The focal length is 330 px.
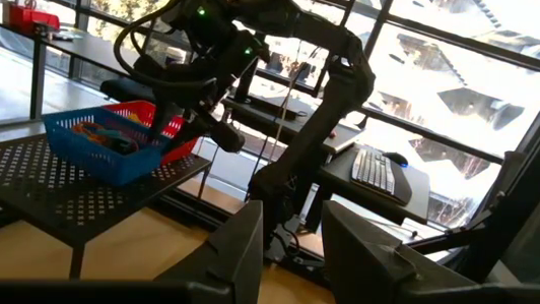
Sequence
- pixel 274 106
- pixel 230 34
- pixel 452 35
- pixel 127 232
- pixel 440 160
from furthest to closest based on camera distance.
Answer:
pixel 440 160
pixel 452 35
pixel 274 106
pixel 127 232
pixel 230 34

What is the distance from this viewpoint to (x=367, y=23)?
2.989 metres

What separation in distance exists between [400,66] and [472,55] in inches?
22.59

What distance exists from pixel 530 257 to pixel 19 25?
325.2 cm

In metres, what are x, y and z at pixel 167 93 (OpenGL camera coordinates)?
(-0.135, 0.078, -0.433)

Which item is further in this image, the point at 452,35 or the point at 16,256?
the point at 452,35

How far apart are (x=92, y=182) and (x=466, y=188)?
3.432m

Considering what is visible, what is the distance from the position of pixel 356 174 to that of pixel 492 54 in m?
2.455

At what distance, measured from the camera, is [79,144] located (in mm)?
438

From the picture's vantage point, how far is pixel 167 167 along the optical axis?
55.2 centimetres

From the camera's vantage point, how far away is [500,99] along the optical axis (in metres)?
2.865

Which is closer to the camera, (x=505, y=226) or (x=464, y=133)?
(x=505, y=226)

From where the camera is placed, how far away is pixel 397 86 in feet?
10.030

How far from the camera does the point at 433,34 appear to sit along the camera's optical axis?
2.866 meters

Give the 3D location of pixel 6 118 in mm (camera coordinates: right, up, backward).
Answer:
(-2146, 273, -2591)

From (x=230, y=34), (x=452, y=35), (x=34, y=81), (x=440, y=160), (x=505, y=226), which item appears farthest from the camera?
(x=440, y=160)

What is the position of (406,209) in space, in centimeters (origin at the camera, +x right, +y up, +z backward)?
(42.2, -18.0, -102.4)

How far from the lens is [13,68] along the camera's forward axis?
11.931 ft

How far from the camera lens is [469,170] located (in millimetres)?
3098

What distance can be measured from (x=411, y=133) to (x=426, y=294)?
3350mm

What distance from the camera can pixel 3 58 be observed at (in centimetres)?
376.3

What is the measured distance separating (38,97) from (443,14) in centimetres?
349.0

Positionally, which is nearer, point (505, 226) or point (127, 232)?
point (505, 226)
